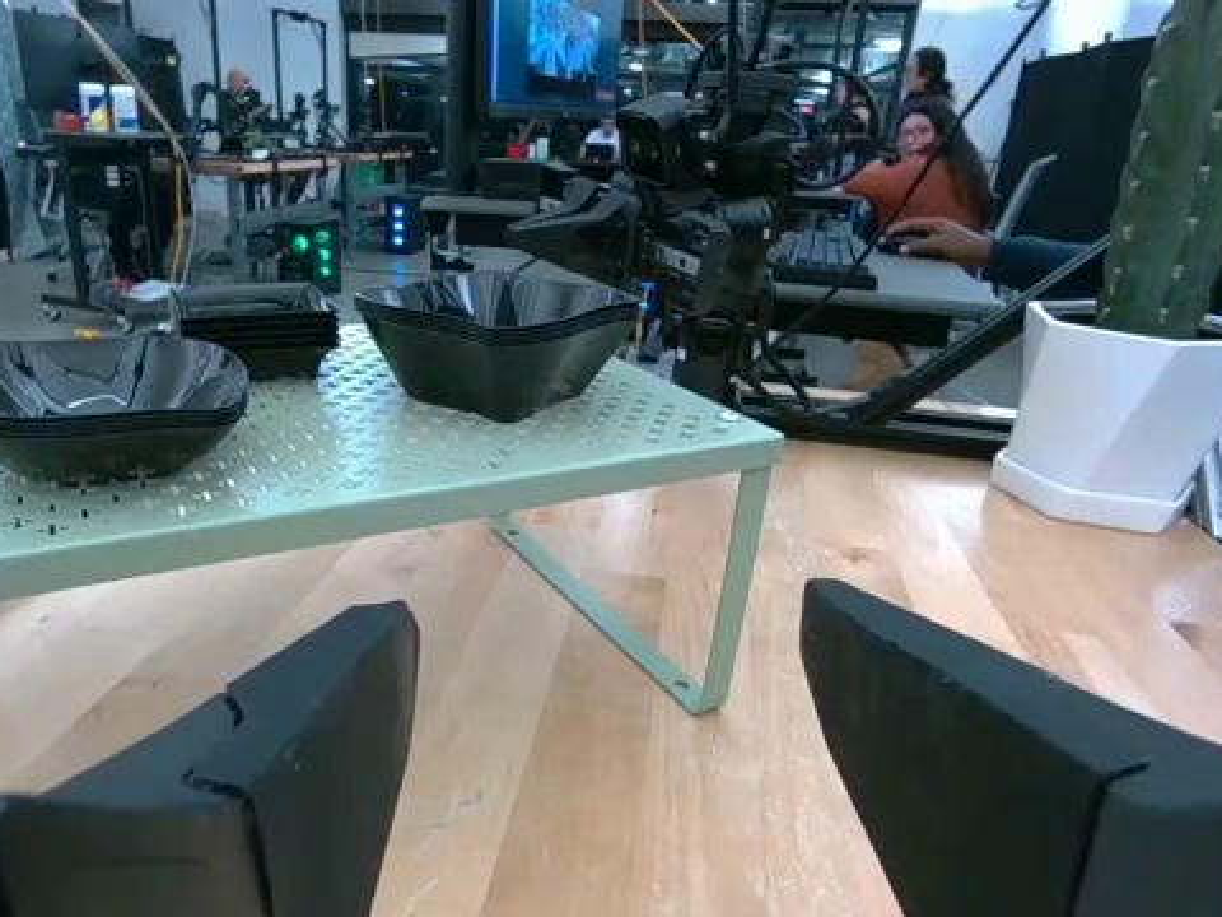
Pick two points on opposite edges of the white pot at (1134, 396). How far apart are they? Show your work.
Real span ~ 13.8 cm
Edges: (1108, 526), (1149, 336)
Span in pixels = sqrt((1149 - 1108)**2 + (526 - 336)**2) = 194 px
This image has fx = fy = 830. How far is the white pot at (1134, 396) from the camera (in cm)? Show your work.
Distance from the camera = focal length * real span / span in pixels = 830 * 13.8 / 194 = 59.0 cm
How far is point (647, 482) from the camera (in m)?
0.300
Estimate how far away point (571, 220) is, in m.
0.525
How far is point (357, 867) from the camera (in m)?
0.082
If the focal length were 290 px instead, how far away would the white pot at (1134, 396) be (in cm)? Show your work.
Distance from the camera = focal length * real span / span in pixels = 290 * 13.8 / 194 = 20.6 cm
